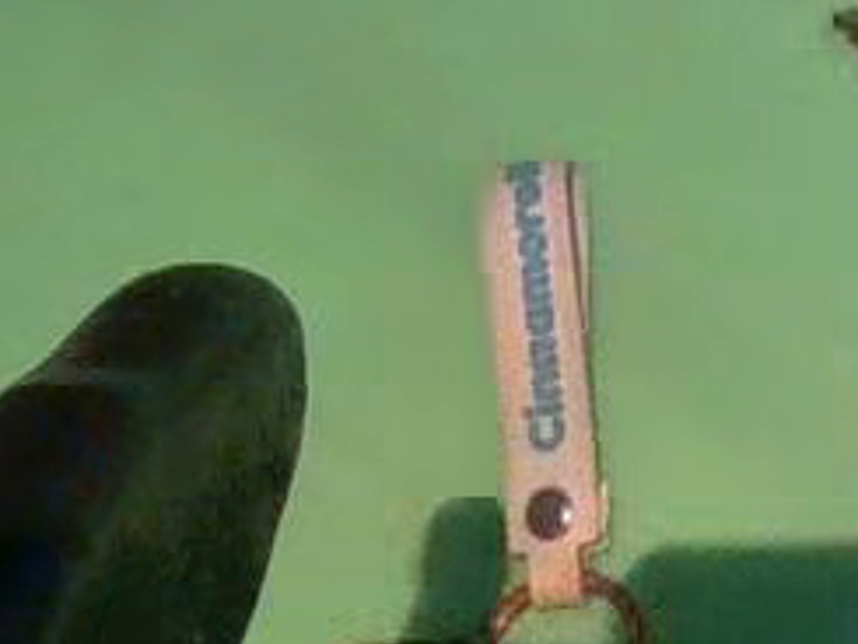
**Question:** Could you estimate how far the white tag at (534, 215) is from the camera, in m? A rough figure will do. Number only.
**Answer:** 0.24

